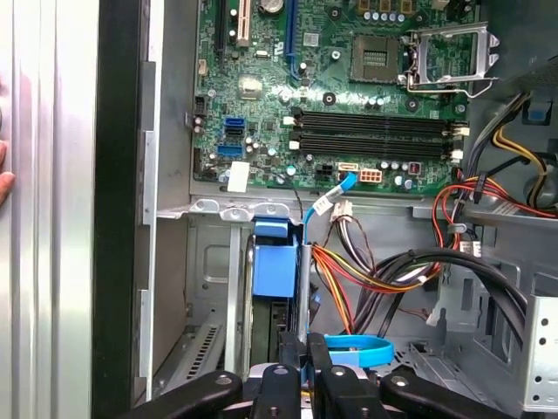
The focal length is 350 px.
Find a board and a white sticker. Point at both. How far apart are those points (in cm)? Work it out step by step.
Board: pixel (256, 86), depth ≈ 30.7 cm
White sticker: pixel (239, 168), depth ≈ 25.7 cm
Offset across the image ≈ 8.0 cm
Depth offset = 30.7 − 25.7 = 5.0 cm
Straight-line distance = √(offset across the image² + depth offset²) = √(8.0² + 5.0²) = 9.4 cm
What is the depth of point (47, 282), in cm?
34.0
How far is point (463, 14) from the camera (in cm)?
30.0
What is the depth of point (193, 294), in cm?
33.3
